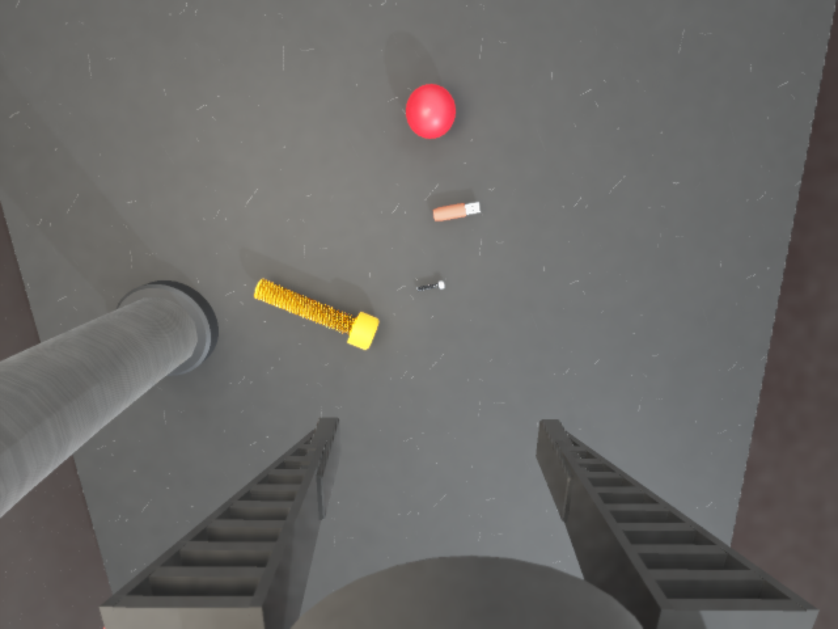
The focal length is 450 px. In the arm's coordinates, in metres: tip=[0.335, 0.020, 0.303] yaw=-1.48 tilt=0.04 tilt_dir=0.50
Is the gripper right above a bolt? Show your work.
Bolt: pixel (432, 286)
Where the gripper would land: (429, 282)
Gap right in the image ≈ 0.003 m
Gap up in the image ≈ -0.002 m
Image right, in the arm's axes = (cos(yaw), sin(yaw)) = (cos(-1.48), sin(-1.48)) = (0.091, -0.996)
Image up, in the arm's axes = (-sin(yaw), cos(yaw)) = (0.996, 0.091)
Move = gap right × image right + gap up × image up = 0.003 × (0.091, -0.996) + (-0.002) × (0.996, 0.091) = (-0.002, -0.003) m
New position = tip + move = (0.335, 0.020) + (-0.002, -0.003) = (0.333, 0.017) m
Length of the move = √((-0.002)² + (-0.003)²) = 0.004 m
Lined up (within 0.02 m)? 0.004 < 0.02, so yes
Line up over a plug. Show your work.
Plug: pixel (455, 211)
Where the gripper would land: (429, 282)
Gap right in the image ≈ 0.021 m
Gap up in the image ≈ 0.065 m
Image right, in the arm's axes = (cos(yaw), sin(yaw)) = (cos(-1.48), sin(-1.48)) = (0.091, -0.996)
Image up, in the arm's axes = (-sin(yaw), cos(yaw)) = (0.996, 0.091)
Move = gap right × image right + gap up × image up = 0.021 × (0.091, -0.996) + 0.065 × (0.996, 0.091) = (0.067, -0.015) m
New position = tip + move = (0.335, 0.020) + (0.067, -0.015) = (0.402, 0.005) m
Length of the move = √(0.067² + (-0.015)²) = 0.069 m
Lined up before moving (within 0.02 m)? 0.069 ≥ 0.02, so no
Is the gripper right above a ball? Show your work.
Ball: pixel (430, 110)
Where the gripper would land: (429, 282)
Gap right in the image ≈ -0.003 m
Gap up in the image ≈ 0.142 m
Image right, in the arm's axes = (cos(yaw), sin(yaw)) = (cos(-1.48), sin(-1.48)) = (0.091, -0.996)
Image up, in the arm's axes = (-sin(yaw), cos(yaw)) = (0.996, 0.091)
Move = gap right × image right + gap up × image up = -0.003 × (0.091, -0.996) + 0.142 × (0.996, 0.091) = (0.141, 0.016) m
New position = tip + move = (0.335, 0.020) + (0.141, 0.016) = (0.476, 0.036) m
Length of the move = √(0.141² + 0.016²) = 0.142 m
Lined up (within 0.02 m)? 0.142 ≥ 0.02, so no
